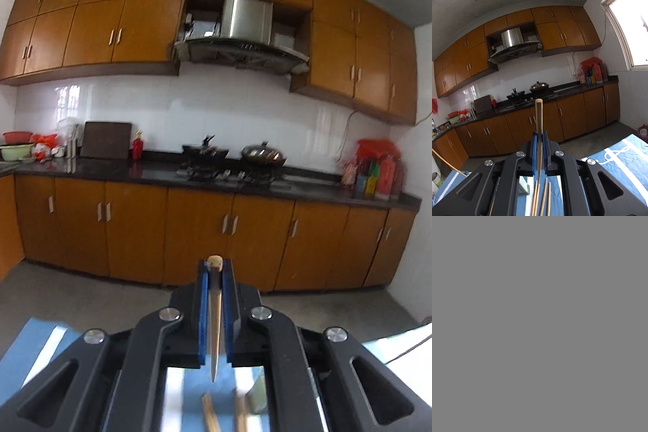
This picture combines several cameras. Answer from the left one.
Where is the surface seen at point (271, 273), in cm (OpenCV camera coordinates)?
(37.0, 38.6, 156.5)

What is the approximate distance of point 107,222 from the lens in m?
1.38

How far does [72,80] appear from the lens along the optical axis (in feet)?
5.13

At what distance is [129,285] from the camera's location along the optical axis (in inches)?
61.00

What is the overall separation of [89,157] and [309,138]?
178.4 cm

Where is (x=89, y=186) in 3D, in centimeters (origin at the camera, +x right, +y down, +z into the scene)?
(-74.6, -16.7, 129.5)

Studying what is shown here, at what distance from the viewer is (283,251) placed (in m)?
1.51

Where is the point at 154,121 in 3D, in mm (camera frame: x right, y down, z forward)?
(-471, -717, 1732)

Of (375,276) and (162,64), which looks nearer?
(162,64)

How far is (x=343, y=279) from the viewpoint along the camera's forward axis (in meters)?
1.63

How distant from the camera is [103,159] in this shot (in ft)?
5.48

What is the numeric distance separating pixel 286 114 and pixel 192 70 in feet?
2.67

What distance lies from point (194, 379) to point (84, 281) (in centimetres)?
140.7

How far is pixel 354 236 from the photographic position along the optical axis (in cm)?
150.1

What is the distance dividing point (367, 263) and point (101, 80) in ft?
8.39

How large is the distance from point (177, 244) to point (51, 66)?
1566 mm

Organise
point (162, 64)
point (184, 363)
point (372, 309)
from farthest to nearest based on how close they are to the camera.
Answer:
point (372, 309), point (162, 64), point (184, 363)

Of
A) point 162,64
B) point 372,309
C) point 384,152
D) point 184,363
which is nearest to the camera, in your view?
point 184,363

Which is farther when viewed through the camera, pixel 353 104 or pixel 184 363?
pixel 353 104

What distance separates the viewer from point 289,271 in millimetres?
1570

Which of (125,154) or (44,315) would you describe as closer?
(44,315)

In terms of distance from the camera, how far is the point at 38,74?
1260mm

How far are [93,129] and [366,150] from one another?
225.3 centimetres
